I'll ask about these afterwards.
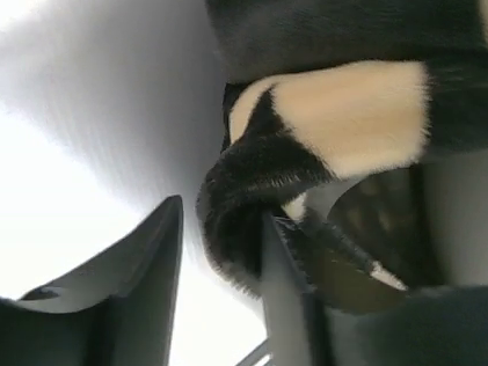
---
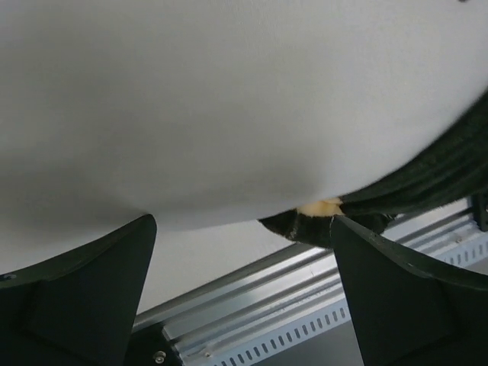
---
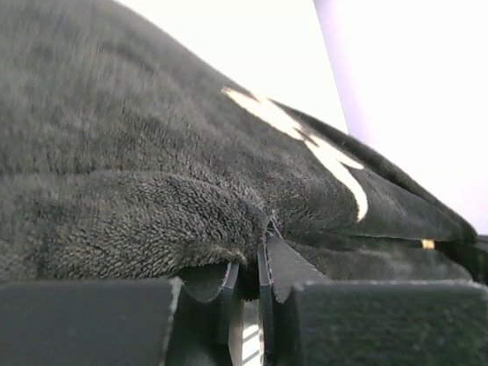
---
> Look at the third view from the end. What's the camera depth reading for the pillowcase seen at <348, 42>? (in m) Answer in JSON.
{"result_m": 0.131}
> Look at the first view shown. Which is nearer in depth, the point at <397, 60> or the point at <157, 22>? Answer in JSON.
{"result": "point at <397, 60>"}
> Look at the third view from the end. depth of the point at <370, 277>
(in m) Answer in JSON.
{"result_m": 0.083}
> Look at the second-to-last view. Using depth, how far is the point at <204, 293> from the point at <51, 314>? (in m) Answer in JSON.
{"result_m": 0.281}
